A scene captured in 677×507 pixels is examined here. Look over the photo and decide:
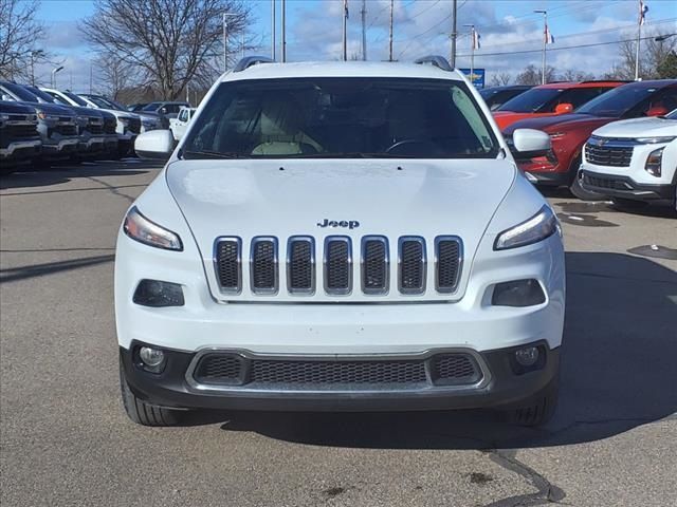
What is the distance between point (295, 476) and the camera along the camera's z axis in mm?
3791

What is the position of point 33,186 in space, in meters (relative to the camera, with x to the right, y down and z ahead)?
(-5.44, -1.20, 15.59)

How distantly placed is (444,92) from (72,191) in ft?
35.1

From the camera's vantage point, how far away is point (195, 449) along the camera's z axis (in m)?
4.07

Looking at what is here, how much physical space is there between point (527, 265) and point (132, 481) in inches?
75.4

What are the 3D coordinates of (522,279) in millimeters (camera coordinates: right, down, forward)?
(762, 108, 3629)

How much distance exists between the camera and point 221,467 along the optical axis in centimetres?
389

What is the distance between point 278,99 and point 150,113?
21625 millimetres

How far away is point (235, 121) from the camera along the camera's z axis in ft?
16.9

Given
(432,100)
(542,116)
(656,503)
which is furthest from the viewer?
(542,116)

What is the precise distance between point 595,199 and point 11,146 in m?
9.95

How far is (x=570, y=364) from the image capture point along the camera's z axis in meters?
5.27

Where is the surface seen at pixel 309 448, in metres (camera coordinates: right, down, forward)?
(-0.14, 0.91, 4.09)

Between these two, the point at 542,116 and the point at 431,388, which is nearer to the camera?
the point at 431,388

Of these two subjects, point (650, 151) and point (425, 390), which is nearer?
point (425, 390)

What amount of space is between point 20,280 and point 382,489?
505 cm

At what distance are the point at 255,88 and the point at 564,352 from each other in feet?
8.31

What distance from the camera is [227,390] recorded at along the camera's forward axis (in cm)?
356

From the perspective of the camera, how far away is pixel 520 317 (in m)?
3.57

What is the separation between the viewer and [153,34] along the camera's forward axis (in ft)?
156

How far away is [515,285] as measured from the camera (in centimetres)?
364

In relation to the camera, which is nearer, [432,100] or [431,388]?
[431,388]

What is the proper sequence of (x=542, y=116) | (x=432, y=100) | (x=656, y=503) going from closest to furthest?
1. (x=656, y=503)
2. (x=432, y=100)
3. (x=542, y=116)
